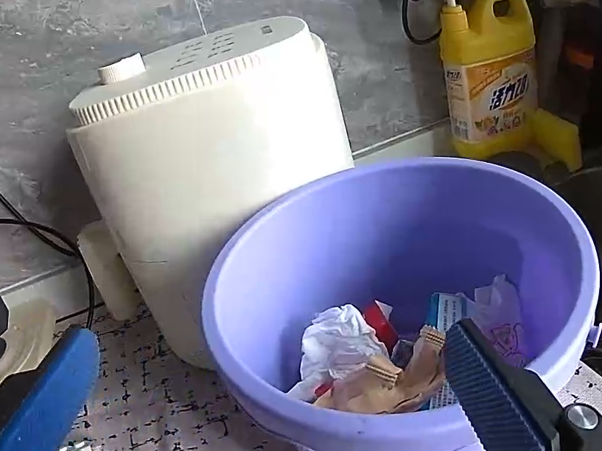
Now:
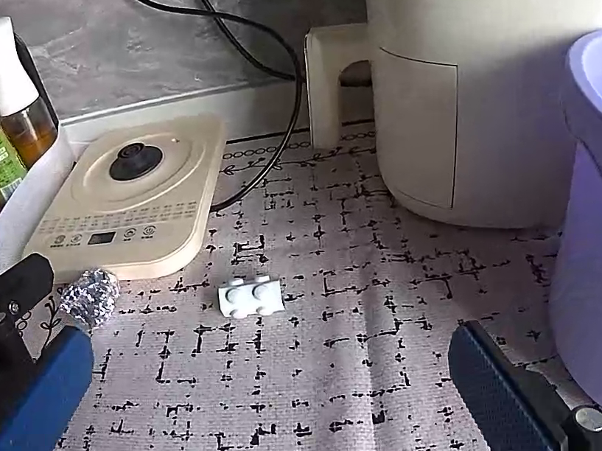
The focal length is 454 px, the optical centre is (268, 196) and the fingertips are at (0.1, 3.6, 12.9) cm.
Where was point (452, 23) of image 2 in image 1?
[153, 228]
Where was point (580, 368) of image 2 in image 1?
out of view
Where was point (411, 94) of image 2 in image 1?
[147, 285]
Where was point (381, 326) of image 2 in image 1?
out of view
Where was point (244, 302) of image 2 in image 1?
out of view
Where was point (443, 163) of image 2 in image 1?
[193, 331]
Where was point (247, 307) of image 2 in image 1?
out of view
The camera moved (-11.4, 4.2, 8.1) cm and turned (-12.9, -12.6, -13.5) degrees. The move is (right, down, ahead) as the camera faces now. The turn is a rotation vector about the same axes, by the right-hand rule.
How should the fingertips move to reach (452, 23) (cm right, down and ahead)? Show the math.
In image 1: (153, 228)
Lens distortion: too large to triangulate
Depth ≈ 23.1 cm
Right of the camera ≈ 10.5 cm
Down from the camera ≈ -9.9 cm
From the fingertips = (right, down, depth) - fingertips = (10.5, -9.9, 23.1) - (0.1, 3.6, 12.9) = (10.4, -13.5, 10.2) cm
Between the fingers? no
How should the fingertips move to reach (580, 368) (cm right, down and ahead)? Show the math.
In image 1: out of view, so can't triangulate
Depth ≈ 19.4 cm
Right of the camera ≈ 17.3 cm
Down from the camera ≈ 9.5 cm
From the fingertips = (right, down, depth) - fingertips = (17.3, 9.5, 19.4) - (0.1, 3.6, 12.9) = (17.2, 5.9, 6.5) cm
Between the fingers? no
